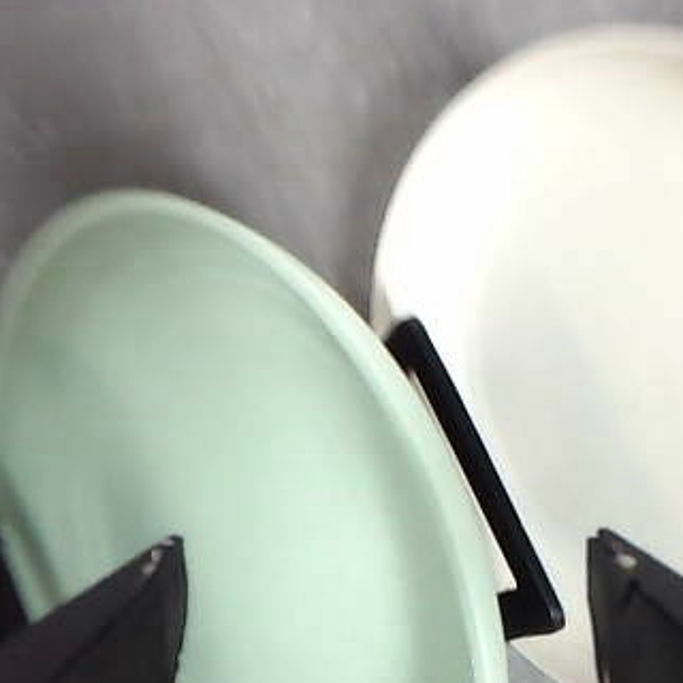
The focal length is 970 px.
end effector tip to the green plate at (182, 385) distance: 0.144 m
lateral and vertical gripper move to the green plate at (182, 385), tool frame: left by 0.056 m; down by 0.024 m
